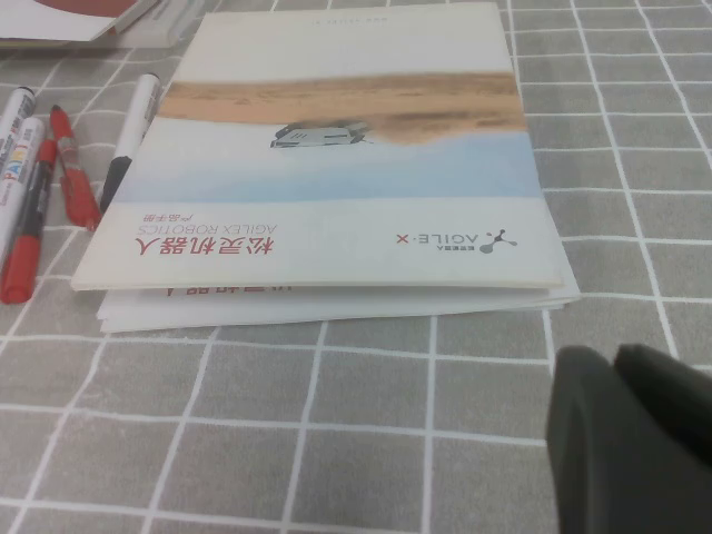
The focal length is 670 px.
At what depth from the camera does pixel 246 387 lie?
0.27 m

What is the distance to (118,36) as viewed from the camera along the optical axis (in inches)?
20.57

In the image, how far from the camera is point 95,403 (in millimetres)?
275

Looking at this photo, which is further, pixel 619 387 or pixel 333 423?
pixel 333 423

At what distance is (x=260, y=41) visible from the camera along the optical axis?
462 millimetres

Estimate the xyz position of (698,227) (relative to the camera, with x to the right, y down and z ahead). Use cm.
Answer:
(16.6, -2.2, 32.1)

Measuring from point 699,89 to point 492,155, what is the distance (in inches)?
6.48

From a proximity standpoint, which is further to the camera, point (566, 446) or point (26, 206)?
point (26, 206)

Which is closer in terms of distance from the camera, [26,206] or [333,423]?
[333,423]

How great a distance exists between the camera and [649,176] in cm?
35.3

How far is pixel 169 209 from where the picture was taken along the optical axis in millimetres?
330

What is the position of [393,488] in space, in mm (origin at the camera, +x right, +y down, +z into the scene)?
(16, 75, 236)

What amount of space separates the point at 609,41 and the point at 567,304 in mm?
261

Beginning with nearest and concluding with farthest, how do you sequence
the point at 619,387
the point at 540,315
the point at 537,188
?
the point at 619,387
the point at 540,315
the point at 537,188

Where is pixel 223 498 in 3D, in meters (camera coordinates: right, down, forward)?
(-0.044, 0.080, 0.240)

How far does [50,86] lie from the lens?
48.9 centimetres

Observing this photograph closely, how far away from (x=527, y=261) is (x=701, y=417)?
0.677ft

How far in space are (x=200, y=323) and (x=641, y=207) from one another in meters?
0.22

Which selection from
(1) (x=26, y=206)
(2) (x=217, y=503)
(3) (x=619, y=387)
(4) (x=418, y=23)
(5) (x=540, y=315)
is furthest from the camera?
(4) (x=418, y=23)

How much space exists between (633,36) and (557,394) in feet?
1.41

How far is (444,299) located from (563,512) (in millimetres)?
188

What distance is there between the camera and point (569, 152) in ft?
1.23

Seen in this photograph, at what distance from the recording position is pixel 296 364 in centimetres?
28.0
